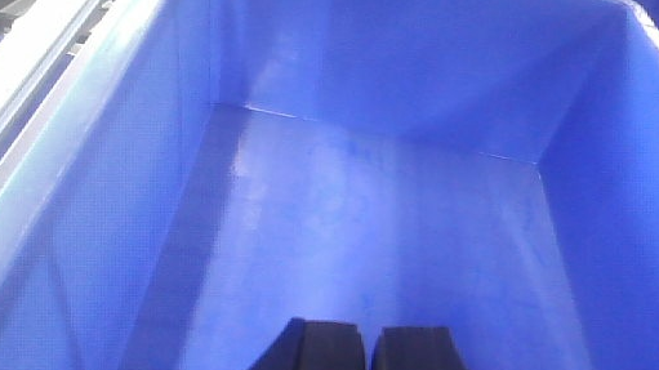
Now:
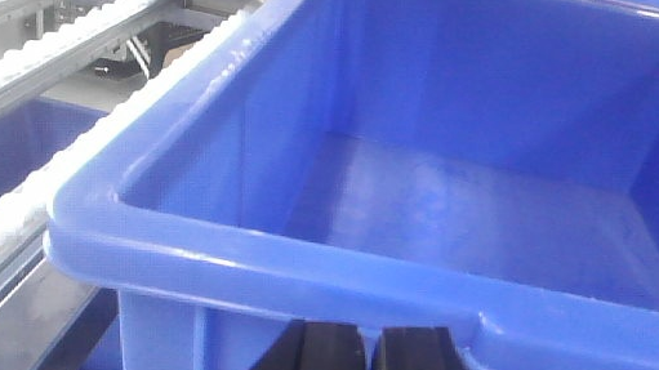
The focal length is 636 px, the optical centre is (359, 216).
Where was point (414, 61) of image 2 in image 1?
[309, 30]
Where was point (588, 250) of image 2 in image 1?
[487, 248]
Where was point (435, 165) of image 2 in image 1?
[336, 143]
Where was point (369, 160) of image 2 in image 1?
[263, 142]
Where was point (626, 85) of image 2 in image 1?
[538, 59]
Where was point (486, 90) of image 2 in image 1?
[390, 62]
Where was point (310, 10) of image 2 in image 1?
[164, 25]
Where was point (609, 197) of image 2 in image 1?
[517, 171]
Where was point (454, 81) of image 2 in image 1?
[355, 53]
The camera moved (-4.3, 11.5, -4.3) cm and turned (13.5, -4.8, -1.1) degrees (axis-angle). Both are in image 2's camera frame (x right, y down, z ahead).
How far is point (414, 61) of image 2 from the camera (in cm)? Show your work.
In image 1: (309, 30)
Lens distortion: small
Corrected for the turn = (309, 30) rotated by (-13.5, 4.8, 1.1) degrees = (366, 185)
Shift in y = 185 - 61 = 124 px
Pixels from centre = 185 - 216 = -31 px
Depth = (focal length * move down - pixels from centre * move ahead) / shift = (636 * 11.5 - (-31) * (-4.3)) / 124 = (7314 - 133.3) / 124 = 7180.7 / 124 = 57.9 cm
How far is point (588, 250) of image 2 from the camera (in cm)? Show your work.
In image 1: (487, 248)
Lens distortion: small
Corrected for the turn = (487, 248) rotated by (-13.5, 4.8, 1.1) degrees = (548, 409)
Shift in y = 409 - 250 = 159 px
Pixels from centre = 409 - 216 = 193 px
Depth = (focal length * move down - pixels from centre * move ahead) / shift = (636 * 11.5 - 193 * (-4.3)) / 159 = (7314 - (-829.9)) / 159 = 8143.9 / 159 = 51.2 cm
